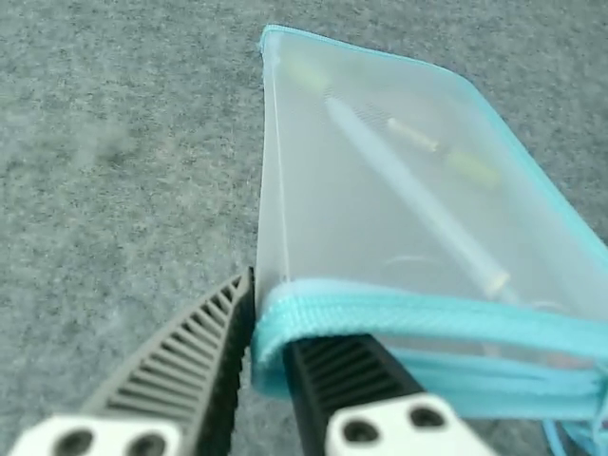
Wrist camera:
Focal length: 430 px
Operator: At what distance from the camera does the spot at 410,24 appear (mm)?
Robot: 257 mm.
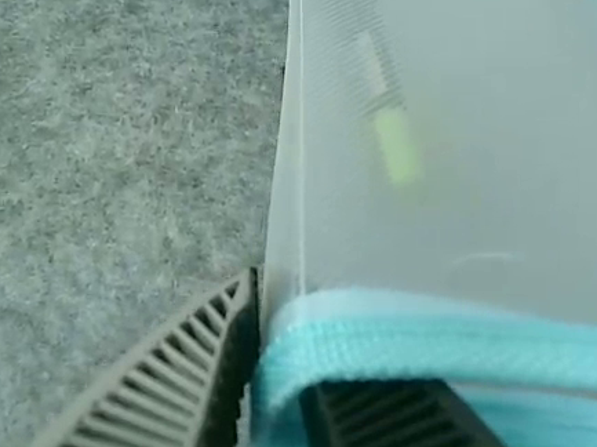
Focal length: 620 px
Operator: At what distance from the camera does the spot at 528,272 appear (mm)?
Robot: 152 mm.
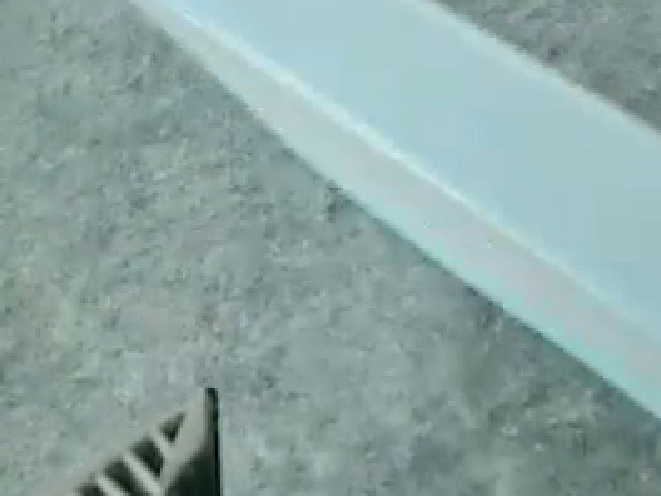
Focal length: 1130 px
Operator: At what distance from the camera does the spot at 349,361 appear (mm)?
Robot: 273 mm.
